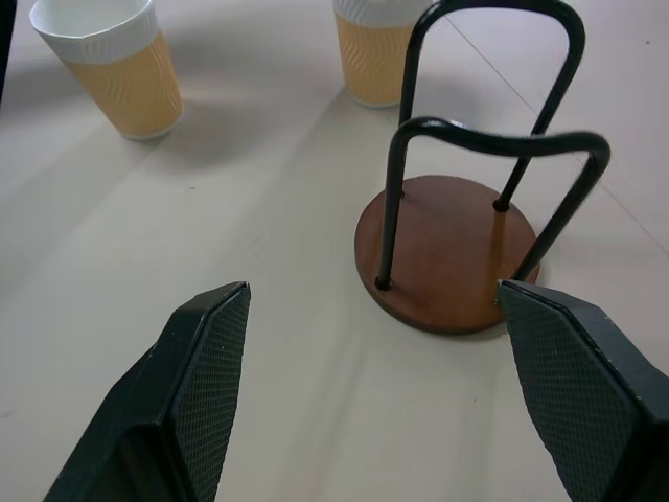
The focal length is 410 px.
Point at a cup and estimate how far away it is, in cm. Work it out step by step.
Location: (110, 41)
Edge pixels: (82, 83), (157, 21)
Apparent size = √((157 - 82)² + (83 - 21)²) = 97 px
True size ≈ 6.4 cm
Distance from the camera = focal length × true size / apparent size = 410 × 6.4 / 97 = 27.1 cm
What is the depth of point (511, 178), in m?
0.238
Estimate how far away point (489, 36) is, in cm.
35.4
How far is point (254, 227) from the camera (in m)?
0.259
